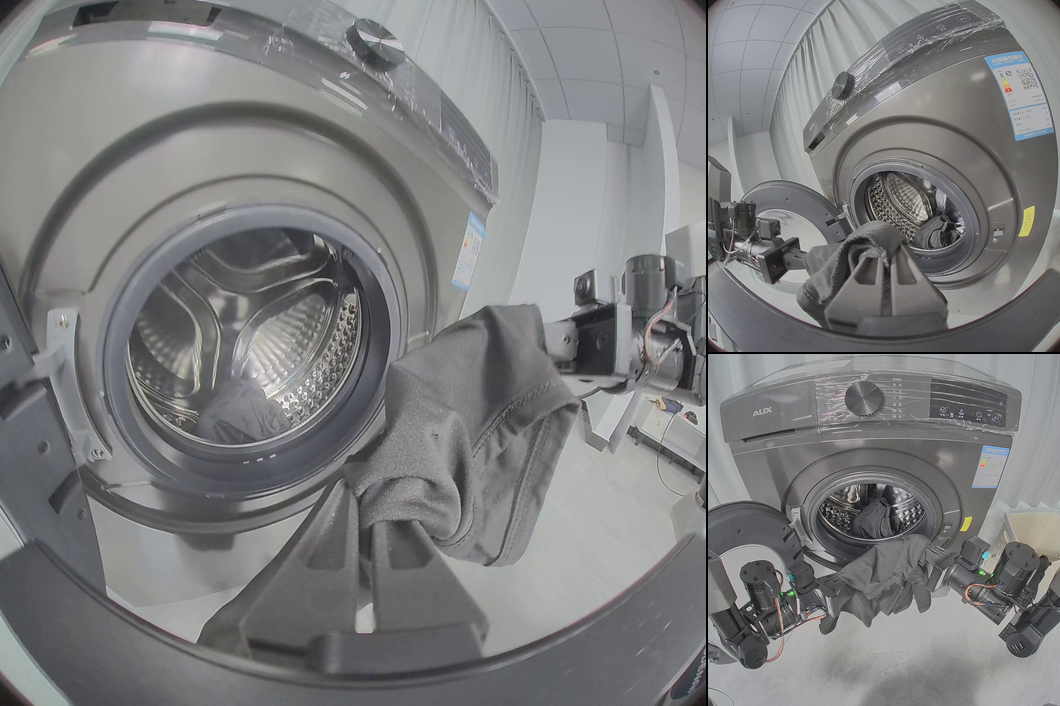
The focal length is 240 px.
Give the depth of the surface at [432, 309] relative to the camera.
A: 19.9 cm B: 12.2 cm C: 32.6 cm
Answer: C
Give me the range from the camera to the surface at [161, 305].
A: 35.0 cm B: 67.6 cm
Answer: A
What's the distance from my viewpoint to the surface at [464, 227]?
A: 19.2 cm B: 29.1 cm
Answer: B
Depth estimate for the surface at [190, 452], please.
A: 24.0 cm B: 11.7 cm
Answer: A
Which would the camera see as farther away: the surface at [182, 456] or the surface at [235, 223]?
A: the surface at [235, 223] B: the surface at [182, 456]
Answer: B
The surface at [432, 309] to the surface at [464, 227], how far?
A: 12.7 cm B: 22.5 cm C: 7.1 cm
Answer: A
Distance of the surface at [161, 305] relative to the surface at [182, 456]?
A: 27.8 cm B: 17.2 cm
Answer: A
